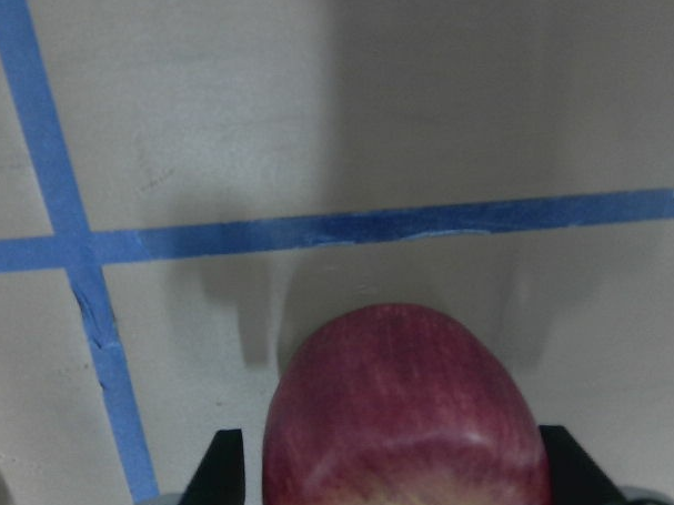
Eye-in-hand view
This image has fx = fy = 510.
1. Under 0.3 m from the camera, the spot at pixel column 126, row 177?
Yes.
2. From the camera, how far is the red apple at column 405, row 423? No need to be exact.
Around 0.11 m.
3. Camera-to-spot at pixel column 606, row 124 range? No need to be exact.
0.14 m from the camera.
4. Say whether the spot at pixel column 189, row 34 sits closer to the lens than the spot at pixel column 572, row 195 does.
Yes.
5. farther from camera: the spot at pixel column 66, row 73 than the spot at pixel column 530, row 383?
No.
